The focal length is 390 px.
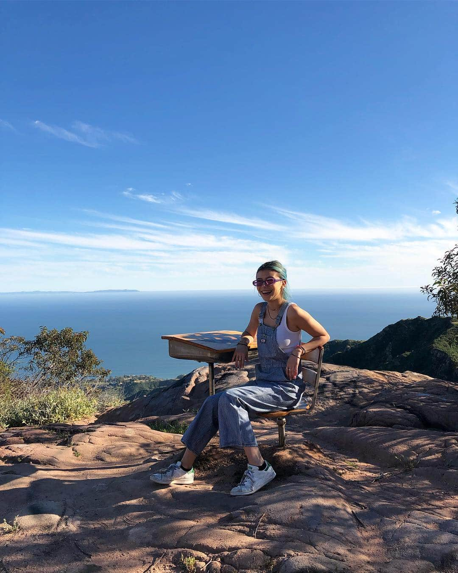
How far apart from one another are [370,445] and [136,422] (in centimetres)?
398

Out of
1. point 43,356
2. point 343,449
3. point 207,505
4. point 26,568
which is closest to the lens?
point 26,568

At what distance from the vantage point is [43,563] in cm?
268

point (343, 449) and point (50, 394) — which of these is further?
point (50, 394)

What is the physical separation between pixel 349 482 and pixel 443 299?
18.9 feet

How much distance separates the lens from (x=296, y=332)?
3893 mm

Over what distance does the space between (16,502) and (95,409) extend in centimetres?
584

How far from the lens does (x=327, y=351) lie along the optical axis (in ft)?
98.9

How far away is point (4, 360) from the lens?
14.4 meters

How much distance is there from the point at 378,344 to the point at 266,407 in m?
20.3

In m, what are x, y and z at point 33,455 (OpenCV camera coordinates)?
(-2.44, 2.10, 4.88)

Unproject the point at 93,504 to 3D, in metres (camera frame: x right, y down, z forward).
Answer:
(-1.23, 1.97, 3.55)

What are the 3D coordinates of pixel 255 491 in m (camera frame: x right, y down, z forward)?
(0.23, 1.74, 3.34)

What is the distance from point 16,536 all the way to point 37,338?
15986 millimetres

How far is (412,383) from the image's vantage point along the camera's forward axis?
30.3 feet

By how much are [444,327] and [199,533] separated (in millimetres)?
19850

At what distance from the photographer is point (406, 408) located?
261 inches

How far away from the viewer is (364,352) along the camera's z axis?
72.5ft

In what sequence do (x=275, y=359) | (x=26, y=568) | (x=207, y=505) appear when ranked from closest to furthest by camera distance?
(x=26, y=568) → (x=207, y=505) → (x=275, y=359)

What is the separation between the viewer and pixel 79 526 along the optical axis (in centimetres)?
317

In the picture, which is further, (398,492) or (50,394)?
(50,394)

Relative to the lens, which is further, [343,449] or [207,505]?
[343,449]

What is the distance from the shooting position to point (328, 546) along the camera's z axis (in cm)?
260
